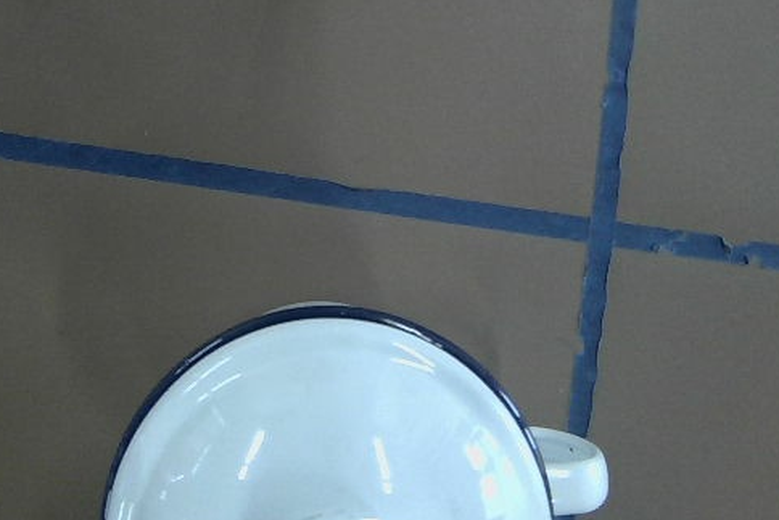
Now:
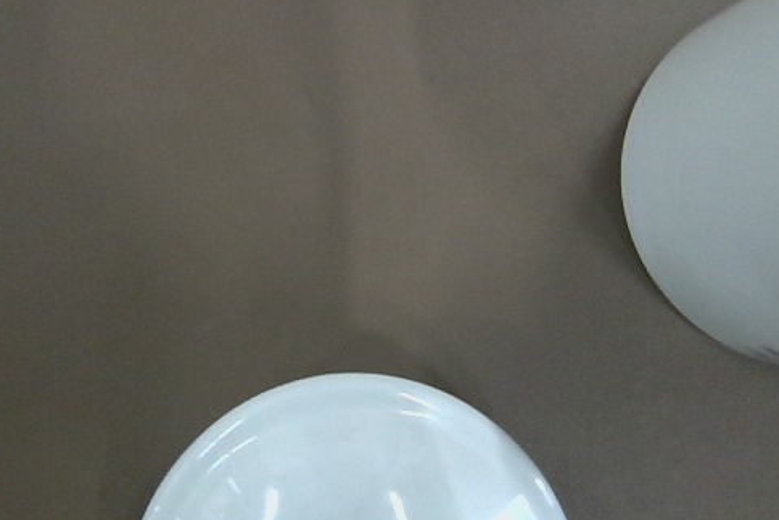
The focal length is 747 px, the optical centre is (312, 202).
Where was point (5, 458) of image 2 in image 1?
out of view
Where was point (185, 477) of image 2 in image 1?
moved
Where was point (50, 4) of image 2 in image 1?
out of view
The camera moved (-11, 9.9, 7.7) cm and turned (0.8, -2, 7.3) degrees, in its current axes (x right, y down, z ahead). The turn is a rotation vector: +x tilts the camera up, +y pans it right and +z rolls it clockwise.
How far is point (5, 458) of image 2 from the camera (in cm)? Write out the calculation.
In image 1: out of view, so can't triangulate
Depth by eye: about 20.1 cm
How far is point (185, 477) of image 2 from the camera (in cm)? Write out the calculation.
In image 1: it moved, so can't triangulate
Depth by eye: about 18.0 cm
